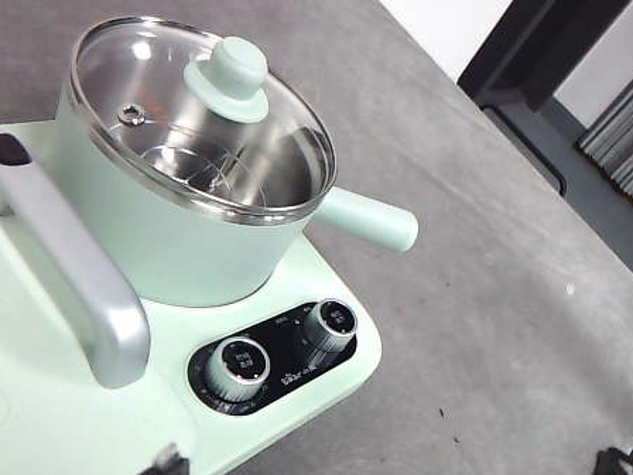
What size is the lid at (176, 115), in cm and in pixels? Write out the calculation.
True size ~ 15.4 cm
Endpoints: (67, 88), (333, 154)
Apparent size = sqrt((333 - 67)**2 + (154 - 88)**2) = 274 px
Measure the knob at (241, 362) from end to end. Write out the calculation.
True size ~ 3.8 cm
Endpoints: (220, 397), (254, 341)
Apparent size = sqrt((254 - 220)**2 + (397 - 341)**2) = 66 px
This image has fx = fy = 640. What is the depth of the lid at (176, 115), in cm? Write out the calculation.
Distance = focal length * true size / apparent size = 640 * 15.4 / 274 = 36.0 cm
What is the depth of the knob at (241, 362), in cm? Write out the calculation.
Distance = focal length * true size / apparent size = 640 * 3.8 / 66 = 36.8 cm
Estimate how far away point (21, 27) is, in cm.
54.8
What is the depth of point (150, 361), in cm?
32.6
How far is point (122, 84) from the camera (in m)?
0.350
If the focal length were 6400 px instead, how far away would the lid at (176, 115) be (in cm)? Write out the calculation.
Distance = focal length * true size / apparent size = 6400 * 15.4 / 274 = 359.7 cm
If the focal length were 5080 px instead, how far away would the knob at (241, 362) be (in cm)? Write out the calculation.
Distance = focal length * true size / apparent size = 5080 * 3.8 / 66 = 292.5 cm
